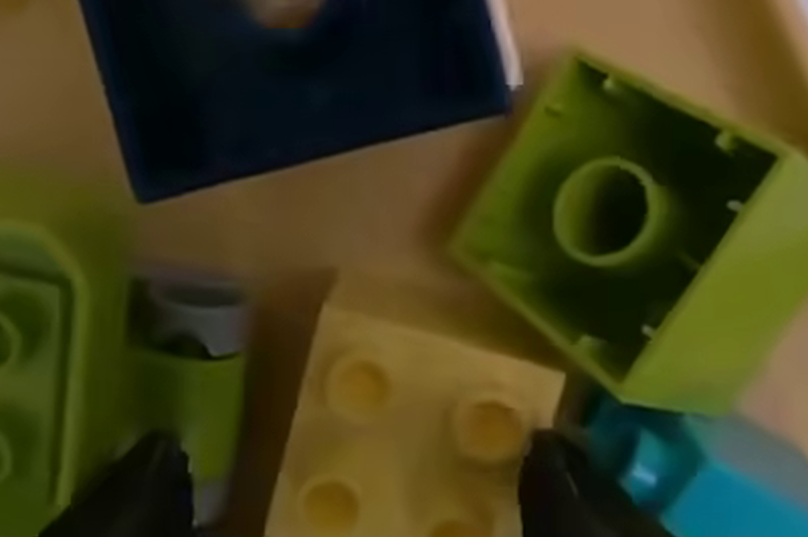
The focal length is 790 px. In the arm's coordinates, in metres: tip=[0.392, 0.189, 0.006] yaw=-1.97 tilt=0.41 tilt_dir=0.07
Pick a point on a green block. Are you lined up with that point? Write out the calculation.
Green block: at (653, 223)
Spot straight below the gripper: (363, 445)
Offset right in the picture: about 0.034 m
Offset up in the picture: about 0.032 m
Picture right, in the arm's axes = (cos(yaw), sin(yaw)) = (cos(-1.97), sin(-1.97)) = (-0.389, -0.921)
Picture up, in the arm's axes = (-sin(yaw), cos(yaw)) = (0.921, -0.389)
Move = offset right * picture right + offset up * picture up = 0.034 * (-0.389, -0.921) + 0.032 * (0.921, -0.389) = (0.016, -0.044) m
Target = tip + move = (0.392, 0.189) + (0.016, -0.044) = (0.408, 0.145) m
Length of the move = sqrt(0.016^2 + (-0.044)^2) = 0.047 m
Lined up (within 0.02 m)? 0.047 >= 0.02, so no
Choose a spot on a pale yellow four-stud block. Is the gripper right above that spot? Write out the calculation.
Pale yellow four-stud block: at (411, 455)
Spot straight below the gripper: (363, 445)
Offset right in the picture: about 0.006 m
Offset up in the picture: about -0.001 m
Picture right, in the arm's axes = (cos(yaw), sin(yaw)) = (cos(-1.97), sin(-1.97)) = (-0.389, -0.921)
Picture up, in the arm's axes = (-sin(yaw), cos(yaw)) = (0.921, -0.389)
Move = offset right * picture right + offset up * picture up = 0.006 * (-0.389, -0.921) + (-0.001) * (0.921, -0.389) = (-0.003, -0.005) m
Target = tip + move = (0.392, 0.189) + (-0.003, -0.005) = (0.389, 0.184) m
Length of the move = sqrt((-0.003)^2 + (-0.005)^2) = 0.006 m
Lined up (within 0.02 m)? 0.006 < 0.02, so yes
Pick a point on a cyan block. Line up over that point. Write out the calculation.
Cyan block: at (774, 525)
Spot straight below the gripper: (363, 445)
Offset right in the picture: about 0.047 m
Offset up in the picture: about -0.002 m
Picture right, in the arm's axes = (cos(yaw), sin(yaw)) = (cos(-1.97), sin(-1.97)) = (-0.389, -0.921)
Picture up, in the arm's axes = (-sin(yaw), cos(yaw)) = (0.921, -0.389)
Move = offset right * picture right + offset up * picture up = 0.047 * (-0.389, -0.921) + (-0.002) * (0.921, -0.389) = (-0.020, -0.043) m
Target = tip + move = (0.392, 0.189) + (-0.020, -0.043) = (0.372, 0.146) m
Length of the move = sqrt((-0.020)^2 + (-0.043)^2) = 0.047 m
Lined up to begin with (within 0.02 m)? 0.047 >= 0.02, so no
